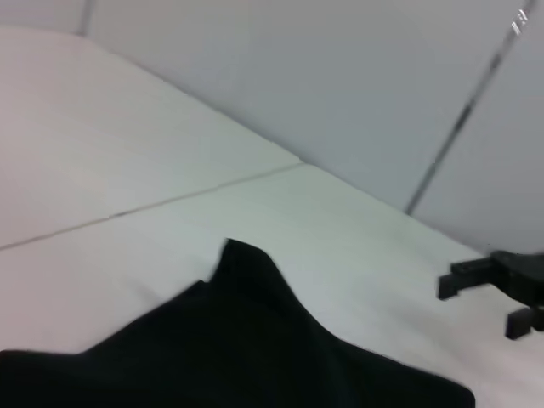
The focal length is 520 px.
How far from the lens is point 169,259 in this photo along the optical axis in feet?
1.55

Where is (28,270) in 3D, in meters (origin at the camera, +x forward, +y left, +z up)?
(0.391, 0.178, -0.048)

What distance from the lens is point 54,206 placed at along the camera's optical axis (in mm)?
480

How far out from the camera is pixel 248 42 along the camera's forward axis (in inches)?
36.52

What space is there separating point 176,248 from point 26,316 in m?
0.17

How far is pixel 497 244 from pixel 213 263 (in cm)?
50.9

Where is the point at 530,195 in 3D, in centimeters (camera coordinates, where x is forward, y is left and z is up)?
(76.3, -38.6, 1.8)

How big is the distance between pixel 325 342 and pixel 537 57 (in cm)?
54.3

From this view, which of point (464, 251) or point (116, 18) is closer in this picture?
point (464, 251)

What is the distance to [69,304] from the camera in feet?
1.23

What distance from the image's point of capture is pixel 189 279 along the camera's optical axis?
45.6 cm

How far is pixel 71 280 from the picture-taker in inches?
15.73

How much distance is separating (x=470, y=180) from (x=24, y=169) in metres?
0.62

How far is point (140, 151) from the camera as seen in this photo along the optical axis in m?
0.66

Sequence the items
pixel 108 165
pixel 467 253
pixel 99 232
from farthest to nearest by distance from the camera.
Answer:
pixel 467 253 → pixel 108 165 → pixel 99 232

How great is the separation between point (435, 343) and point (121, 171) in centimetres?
38.5

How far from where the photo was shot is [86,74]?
85.2 centimetres

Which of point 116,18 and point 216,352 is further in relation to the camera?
point 116,18

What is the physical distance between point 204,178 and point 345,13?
386 mm

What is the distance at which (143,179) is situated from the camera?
0.60 meters

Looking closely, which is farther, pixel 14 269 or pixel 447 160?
pixel 447 160

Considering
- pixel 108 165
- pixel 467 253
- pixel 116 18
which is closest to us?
pixel 108 165

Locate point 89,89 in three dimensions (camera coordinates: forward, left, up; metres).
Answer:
(0.797, 0.269, 0.180)
